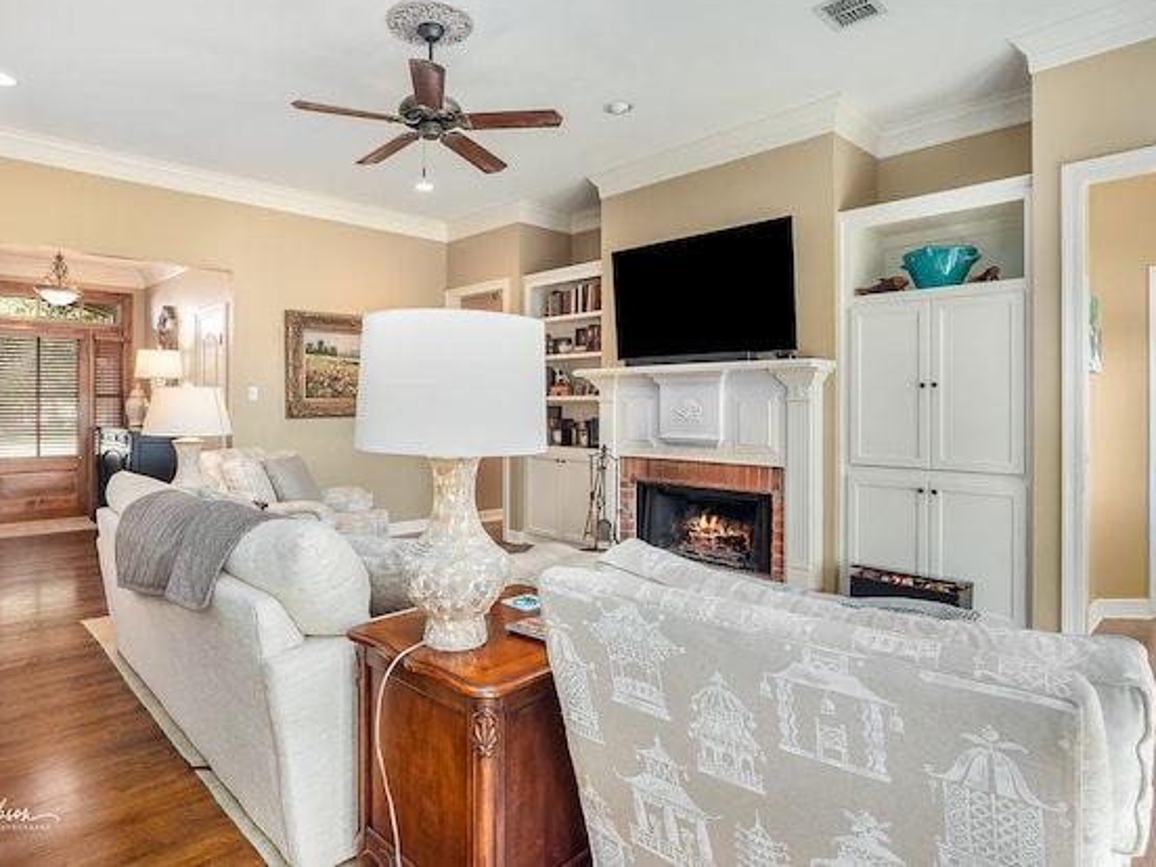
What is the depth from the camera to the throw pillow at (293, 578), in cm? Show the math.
Edges: (253, 528), (366, 621)
Physical span across the view: about 37.9 cm
Span in the image = sqrt((366 - 253)^2 + (621 - 528)^2) = 146 px
Focal length: about 680 px
Depth = focal length * physical span / span in the image = 680 * 37.9 / 146 = 176.5 cm
